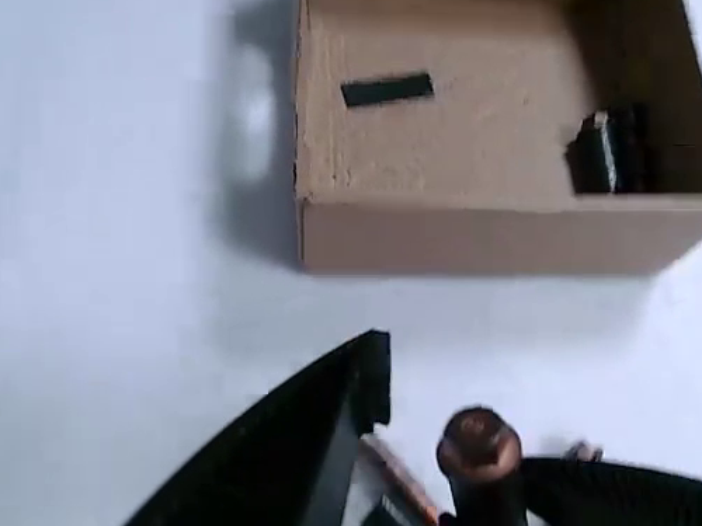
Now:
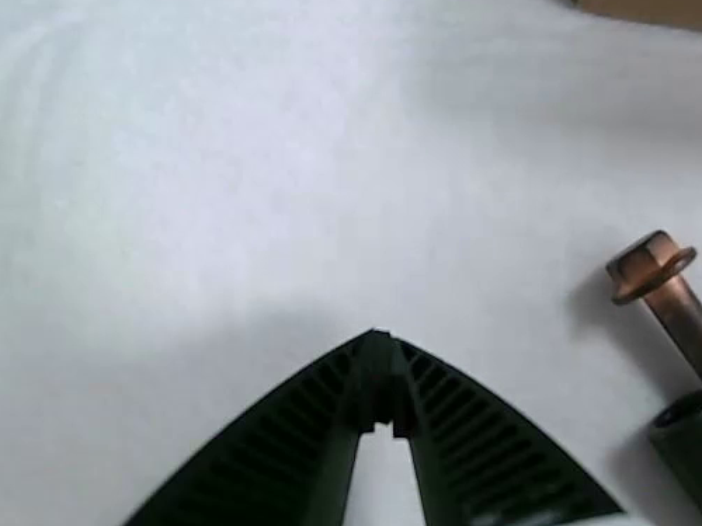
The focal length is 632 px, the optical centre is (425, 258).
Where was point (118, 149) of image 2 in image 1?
[27, 393]
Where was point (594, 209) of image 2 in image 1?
hidden
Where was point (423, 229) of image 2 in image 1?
[227, 411]
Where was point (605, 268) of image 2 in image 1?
hidden
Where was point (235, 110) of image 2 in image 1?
[102, 357]
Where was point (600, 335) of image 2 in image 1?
hidden
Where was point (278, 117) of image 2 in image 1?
[131, 357]
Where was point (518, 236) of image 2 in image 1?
hidden
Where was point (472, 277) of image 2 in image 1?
hidden
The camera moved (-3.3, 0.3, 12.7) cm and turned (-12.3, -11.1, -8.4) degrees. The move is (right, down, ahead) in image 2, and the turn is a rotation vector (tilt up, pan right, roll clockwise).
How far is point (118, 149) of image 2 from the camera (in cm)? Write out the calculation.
Match in image 1: (27, 393)
Lens distortion: small
Without the rotation = (27, 393) rotated by (12.3, 11.1, 8.4) degrees = (181, 205)
Shift in x = 181 − 118 = 63 px
Pixels from centre = 181 − 425 = -244 px
Depth = (focal length × move right − pixels from centre × move ahead) ÷ shift = (632 × (-3.3) − (-244) × 12.7) ÷ 63 = (-2085.6 − (-3098.8)) ÷ 63 = 1013.2 ÷ 63 = 16.1 cm
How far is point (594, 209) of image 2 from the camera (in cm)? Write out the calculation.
Match in image 1: hidden, so can't triangulate
Depth by eye ≈ 16.0 cm
